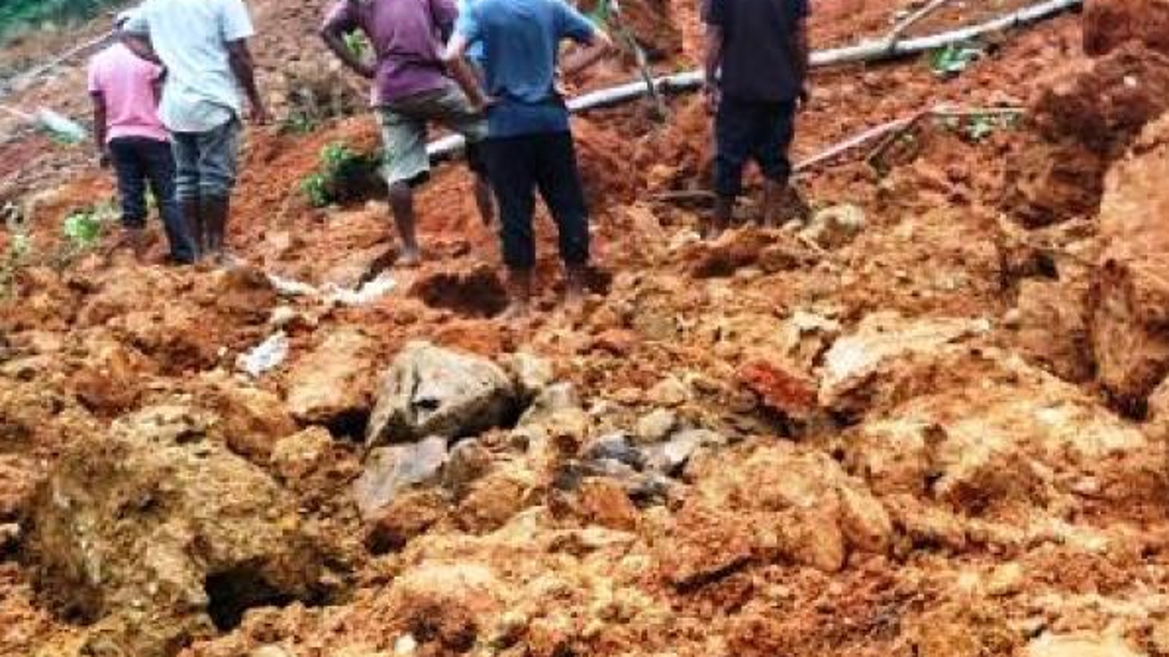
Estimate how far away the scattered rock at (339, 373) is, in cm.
383.8
